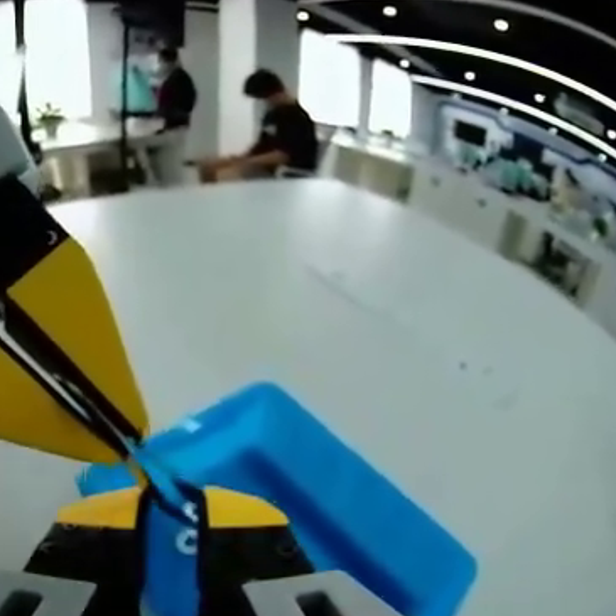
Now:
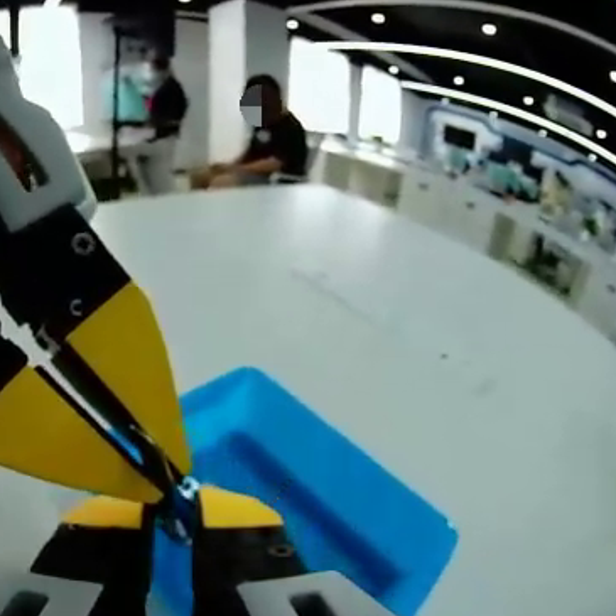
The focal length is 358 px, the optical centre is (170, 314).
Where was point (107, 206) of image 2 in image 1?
[112, 199]
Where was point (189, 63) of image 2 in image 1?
[199, 54]
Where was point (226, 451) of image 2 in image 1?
[241, 468]
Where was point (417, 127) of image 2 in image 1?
[428, 122]
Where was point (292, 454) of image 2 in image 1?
[308, 474]
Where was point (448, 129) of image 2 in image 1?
[458, 124]
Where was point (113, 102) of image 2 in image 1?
[122, 92]
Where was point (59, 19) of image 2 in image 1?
[67, 9]
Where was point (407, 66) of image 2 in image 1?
[418, 60]
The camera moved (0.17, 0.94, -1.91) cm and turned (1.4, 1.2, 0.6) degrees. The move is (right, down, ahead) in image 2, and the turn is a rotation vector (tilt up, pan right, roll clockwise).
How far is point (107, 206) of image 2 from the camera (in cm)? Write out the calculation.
Match in image 1: (112, 199)
Lens distortion: small
Without the rotation = (112, 199) rotated by (-1.4, -1.2, -0.6) degrees = (104, 209)
Disparity in x = 104 - 107 = -3 px, too small to triangulate
Depth by eye ~ 72.5 cm
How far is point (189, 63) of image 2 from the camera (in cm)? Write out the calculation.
Match in image 1: (199, 54)
Lens distortion: too large to triangulate
Depth by eye ~ 322.1 cm
